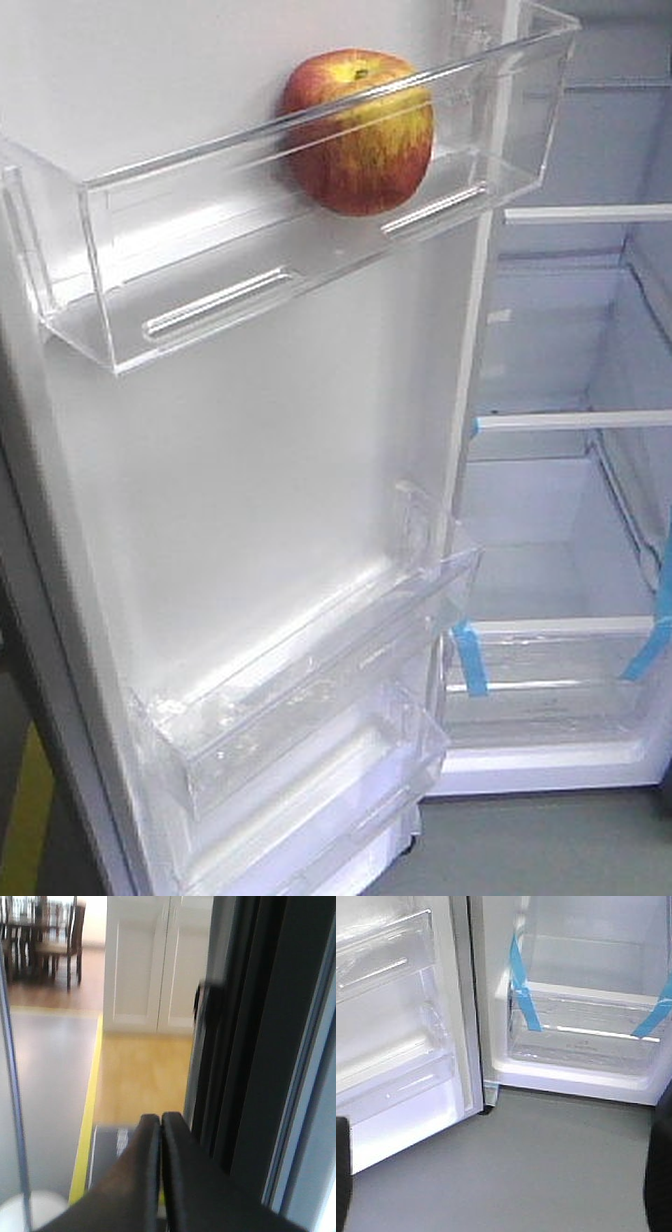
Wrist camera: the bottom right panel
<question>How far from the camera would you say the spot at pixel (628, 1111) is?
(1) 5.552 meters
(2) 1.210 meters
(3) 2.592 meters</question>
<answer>(2)</answer>
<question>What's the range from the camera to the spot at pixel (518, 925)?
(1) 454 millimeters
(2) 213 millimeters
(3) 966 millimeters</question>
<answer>(3)</answer>
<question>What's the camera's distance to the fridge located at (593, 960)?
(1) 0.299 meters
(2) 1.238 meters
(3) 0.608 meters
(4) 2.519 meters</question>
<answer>(2)</answer>
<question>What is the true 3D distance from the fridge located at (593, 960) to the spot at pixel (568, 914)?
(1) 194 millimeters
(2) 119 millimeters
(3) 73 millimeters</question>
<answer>(2)</answer>
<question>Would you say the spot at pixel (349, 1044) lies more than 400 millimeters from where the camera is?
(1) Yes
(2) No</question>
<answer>(1)</answer>
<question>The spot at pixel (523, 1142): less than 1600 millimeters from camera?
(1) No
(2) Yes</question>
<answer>(2)</answer>
